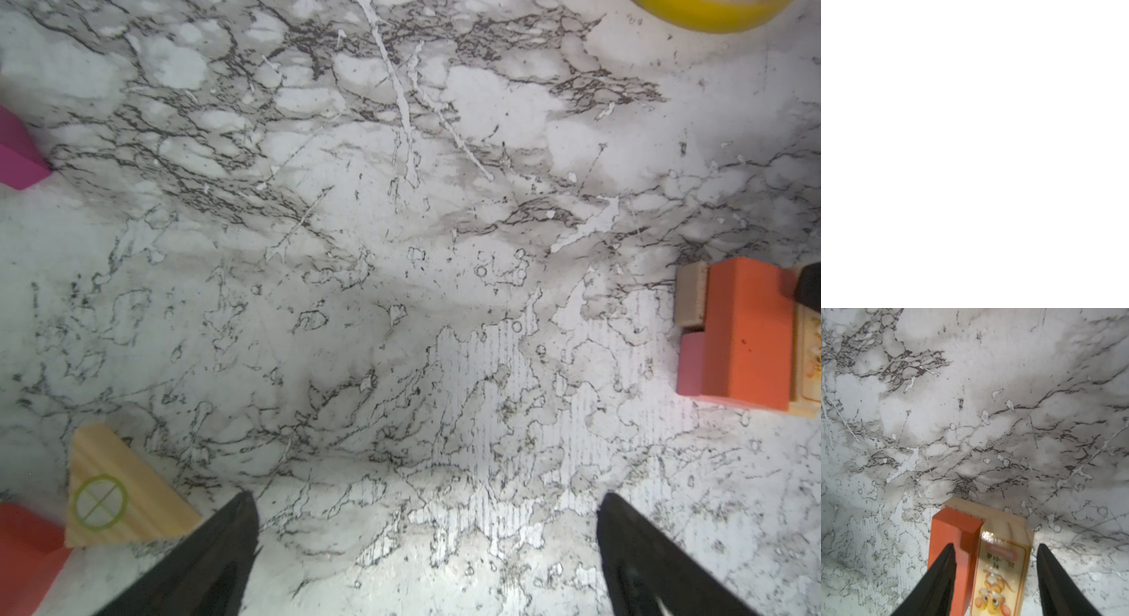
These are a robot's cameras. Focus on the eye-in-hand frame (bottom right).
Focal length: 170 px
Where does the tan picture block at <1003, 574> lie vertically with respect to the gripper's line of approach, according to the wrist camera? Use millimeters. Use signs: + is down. 10
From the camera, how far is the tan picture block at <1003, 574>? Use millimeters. 95
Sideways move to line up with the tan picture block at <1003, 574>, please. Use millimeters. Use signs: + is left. -4
